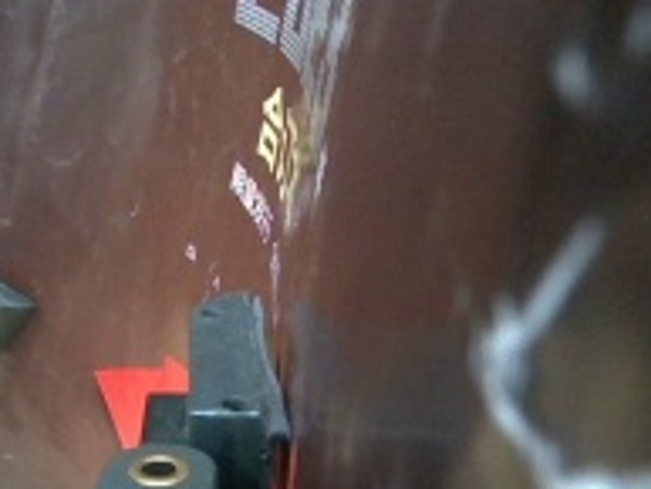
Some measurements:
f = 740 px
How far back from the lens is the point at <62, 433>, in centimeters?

Its depth is about 20.2 cm.

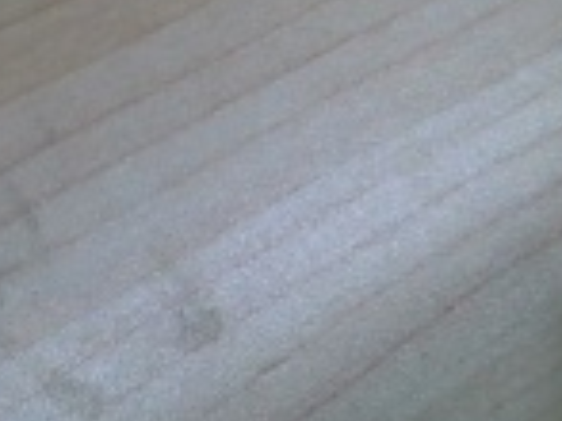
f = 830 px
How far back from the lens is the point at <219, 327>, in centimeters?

Its depth is about 10.1 cm.

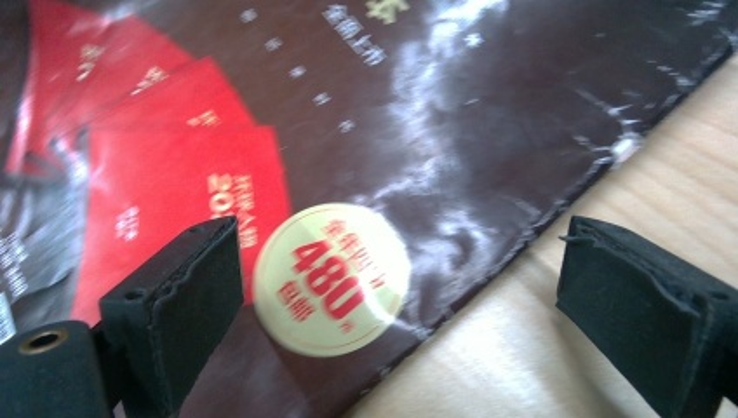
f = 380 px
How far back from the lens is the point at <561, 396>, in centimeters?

Its depth is about 8.9 cm.

